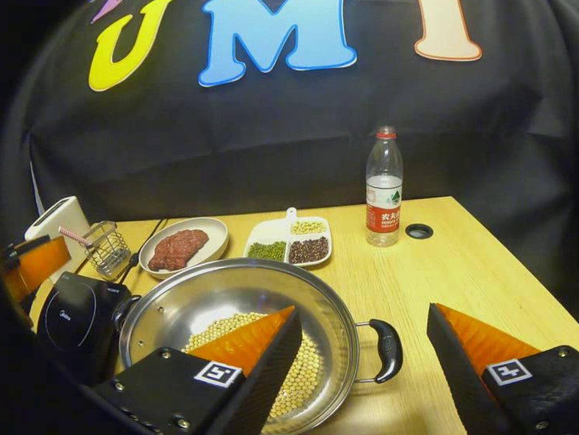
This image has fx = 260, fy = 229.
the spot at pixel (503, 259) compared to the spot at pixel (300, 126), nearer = The spot at pixel (503, 259).
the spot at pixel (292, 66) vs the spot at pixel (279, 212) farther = The spot at pixel (279, 212).
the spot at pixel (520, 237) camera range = 46.0 cm.
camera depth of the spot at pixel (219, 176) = 57.2 cm.
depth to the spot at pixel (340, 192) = 55.1 cm.
